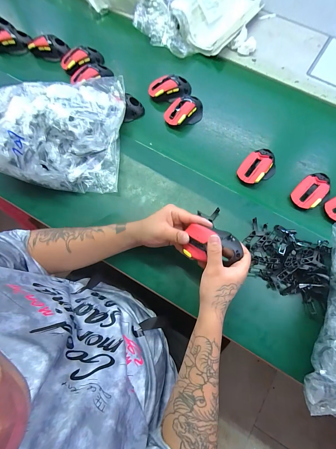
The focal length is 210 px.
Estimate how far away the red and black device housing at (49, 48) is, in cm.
62.3
